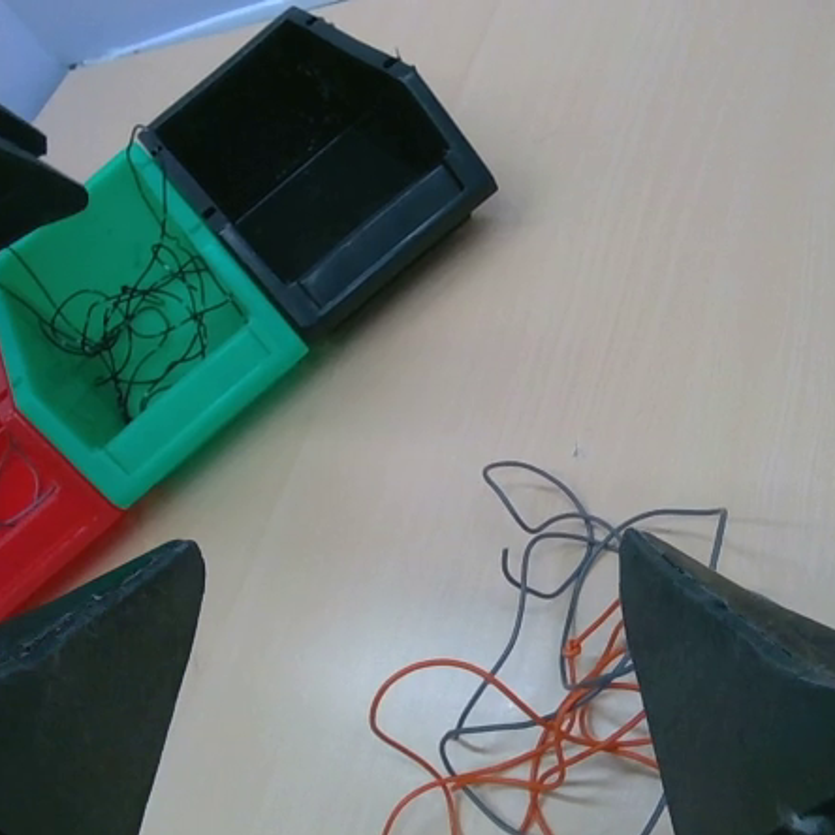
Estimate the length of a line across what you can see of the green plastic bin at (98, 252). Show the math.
True size ≈ 12.1 cm
Edges: (24, 414), (225, 247)
Size in the image = √((225 − 24)² + (414 − 247)²) = 261 px
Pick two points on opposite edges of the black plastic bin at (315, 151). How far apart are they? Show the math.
True size ≈ 11.9 cm
Edges: (223, 241), (421, 78)
Size in the image = √((421 − 223)² + (241 − 78)²) = 256 px
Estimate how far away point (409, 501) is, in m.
0.319
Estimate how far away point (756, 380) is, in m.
0.279
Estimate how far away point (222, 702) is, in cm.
31.0
